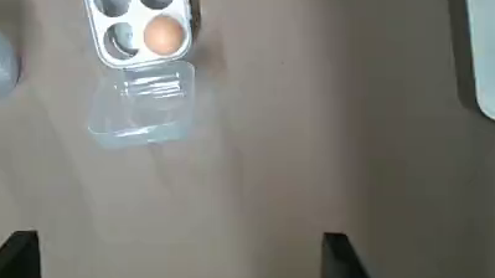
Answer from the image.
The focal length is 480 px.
For alignment with the brown egg at (x=164, y=34), the direction of travel is left.
The fingertips would draw even with the brown egg at (x=164, y=34) after a forward move of 33.7 centimetres.
